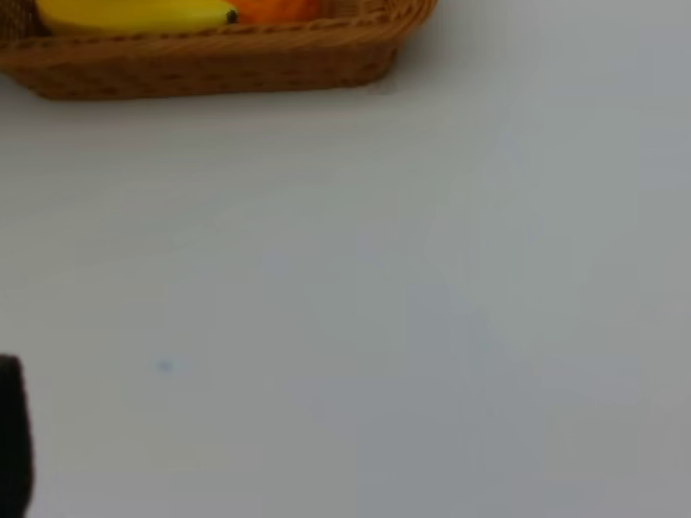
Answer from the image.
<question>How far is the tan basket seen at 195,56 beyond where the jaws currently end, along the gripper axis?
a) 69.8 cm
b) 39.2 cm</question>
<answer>b</answer>
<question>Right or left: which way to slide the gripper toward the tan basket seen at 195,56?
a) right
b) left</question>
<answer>b</answer>
